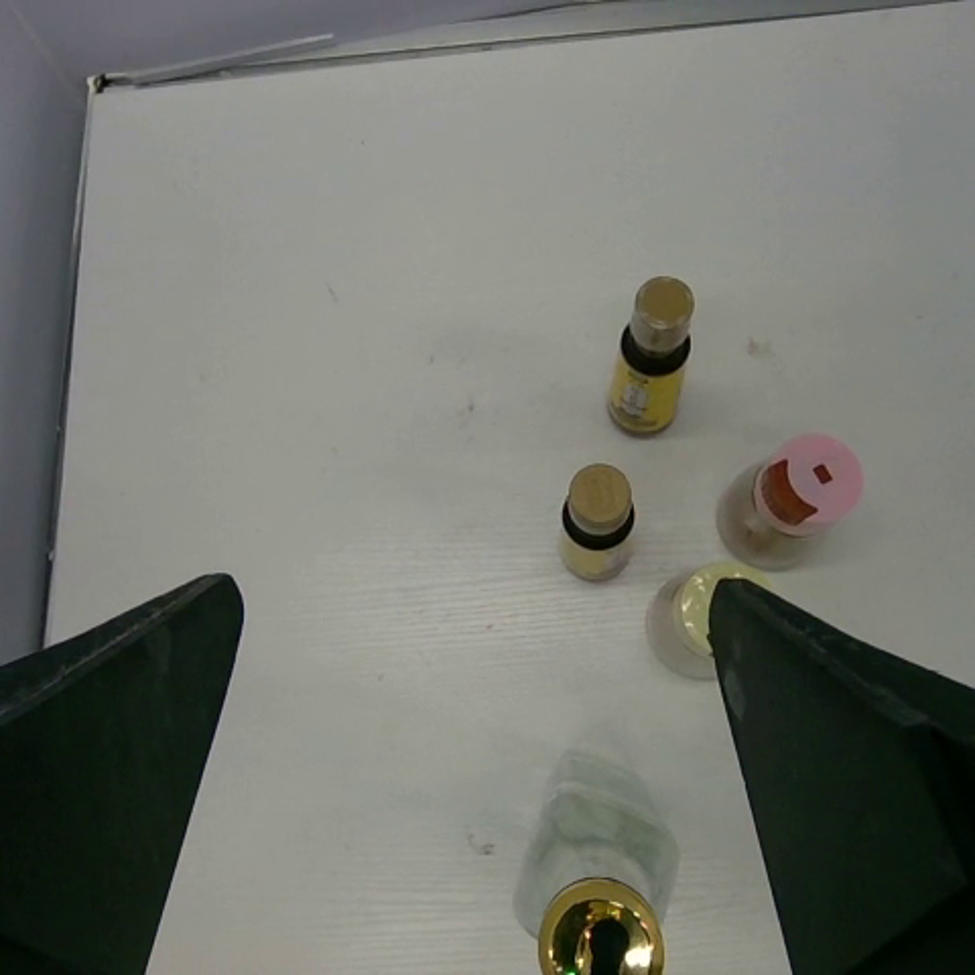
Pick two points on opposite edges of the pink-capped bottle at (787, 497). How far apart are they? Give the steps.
Real size ≈ 4.7 cm
Edges: (756, 466), (824, 533)
Size in pixels = √((824 − 756)² + (533 − 466)²) = 95 px
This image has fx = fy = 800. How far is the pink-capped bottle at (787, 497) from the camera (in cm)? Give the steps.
Depth = focal length × real size / size in pixels = 800 × 4.7 / 95 = 39.6 cm
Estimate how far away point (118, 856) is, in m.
0.10
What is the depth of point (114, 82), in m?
0.63
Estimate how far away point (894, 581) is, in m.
0.48
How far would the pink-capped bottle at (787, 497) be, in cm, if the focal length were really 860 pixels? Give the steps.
Depth = focal length × real size / size in pixels = 860 × 4.7 / 95 = 42.5 cm
